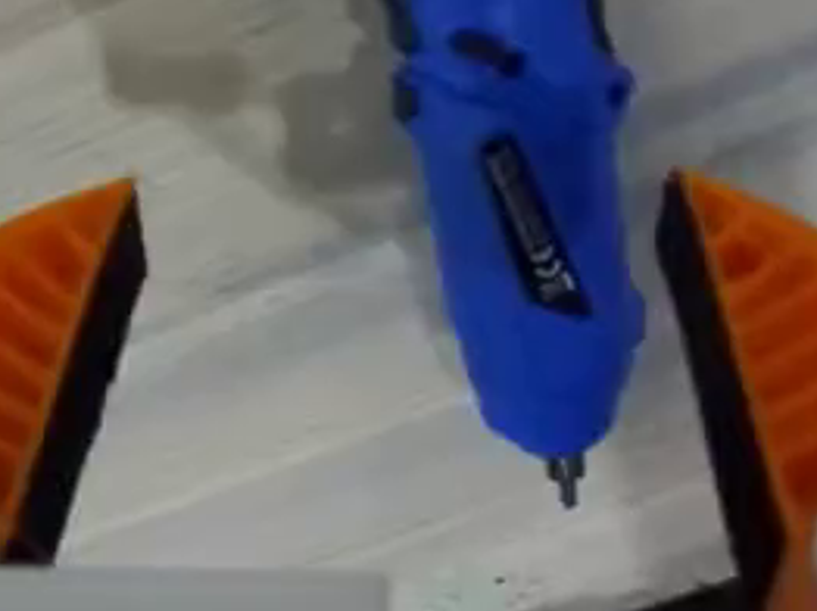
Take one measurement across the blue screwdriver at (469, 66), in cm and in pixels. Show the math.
True span ≈ 4.9 cm
Opposite edges: (394, 80), (609, 42)
Span in pixels = √((609 − 394)² + (80 − 42)²) = 218 px
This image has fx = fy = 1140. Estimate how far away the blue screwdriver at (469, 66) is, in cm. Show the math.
Distance from the camera = focal length × true span / span in pixels = 1140 × 4.9 / 218 = 25.6 cm
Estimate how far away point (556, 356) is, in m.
0.274
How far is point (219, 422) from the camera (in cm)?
33.1
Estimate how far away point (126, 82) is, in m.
0.292
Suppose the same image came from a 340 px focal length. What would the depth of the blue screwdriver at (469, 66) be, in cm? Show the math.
Distance from the camera = focal length × true span / span in pixels = 340 × 4.9 / 218 = 7.6 cm
